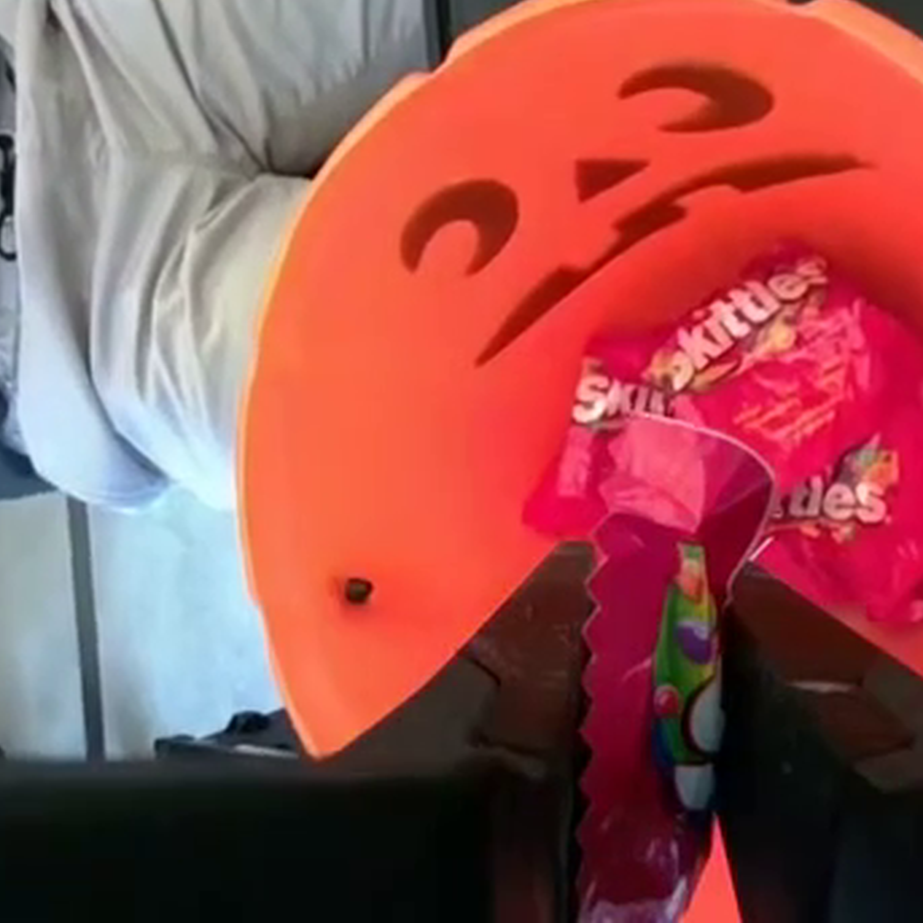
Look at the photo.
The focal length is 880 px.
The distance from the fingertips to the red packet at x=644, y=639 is 25 mm.
